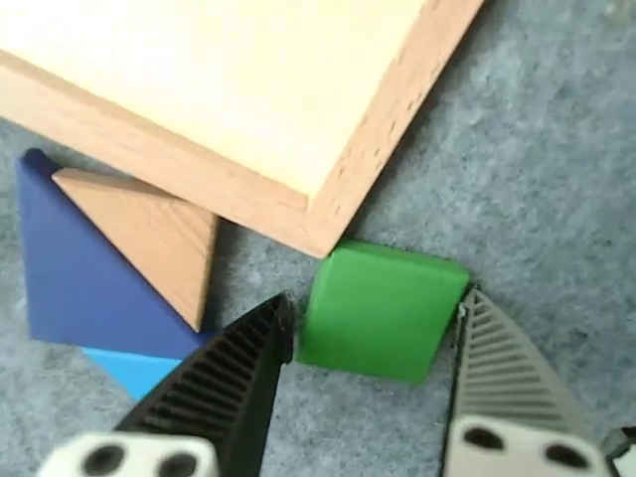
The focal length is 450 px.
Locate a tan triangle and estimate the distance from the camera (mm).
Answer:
[150, 233], 102 mm

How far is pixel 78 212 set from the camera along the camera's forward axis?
0.327 feet

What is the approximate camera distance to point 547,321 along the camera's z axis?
0.124 meters

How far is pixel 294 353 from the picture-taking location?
0.128 m

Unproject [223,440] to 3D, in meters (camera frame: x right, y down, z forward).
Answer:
(-0.016, 0.036, 0.079)

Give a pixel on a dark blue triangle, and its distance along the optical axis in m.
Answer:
(56,268), 0.105 m

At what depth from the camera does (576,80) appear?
3.80 inches

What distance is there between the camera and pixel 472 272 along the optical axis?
0.117 metres

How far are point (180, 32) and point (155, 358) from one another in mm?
79

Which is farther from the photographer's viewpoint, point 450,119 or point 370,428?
point 370,428

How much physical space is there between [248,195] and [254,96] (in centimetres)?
2.1

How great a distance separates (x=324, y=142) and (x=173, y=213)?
0.037 m

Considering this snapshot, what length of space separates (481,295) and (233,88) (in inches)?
3.02

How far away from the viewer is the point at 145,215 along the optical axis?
0.329ft

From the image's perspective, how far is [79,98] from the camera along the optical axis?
0.296ft

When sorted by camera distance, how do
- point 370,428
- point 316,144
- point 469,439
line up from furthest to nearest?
point 370,428
point 316,144
point 469,439

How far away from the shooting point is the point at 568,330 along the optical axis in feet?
0.412

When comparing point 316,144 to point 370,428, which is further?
point 370,428

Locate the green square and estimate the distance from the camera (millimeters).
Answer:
(383,311), 111 millimeters

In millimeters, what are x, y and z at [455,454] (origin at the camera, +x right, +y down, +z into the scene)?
(21, 33, 69)
